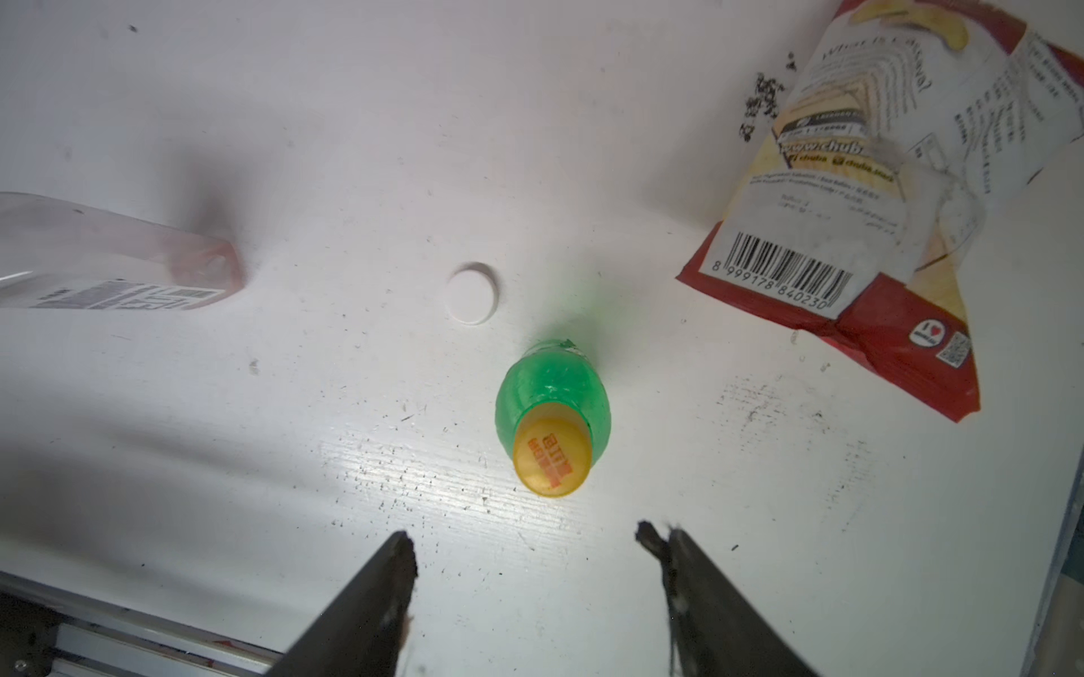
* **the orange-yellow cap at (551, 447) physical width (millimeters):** 28
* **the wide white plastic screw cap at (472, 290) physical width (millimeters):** 41
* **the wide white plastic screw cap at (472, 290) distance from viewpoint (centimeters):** 29
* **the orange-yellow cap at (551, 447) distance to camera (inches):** 5
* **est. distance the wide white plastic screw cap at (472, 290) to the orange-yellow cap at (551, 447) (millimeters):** 176
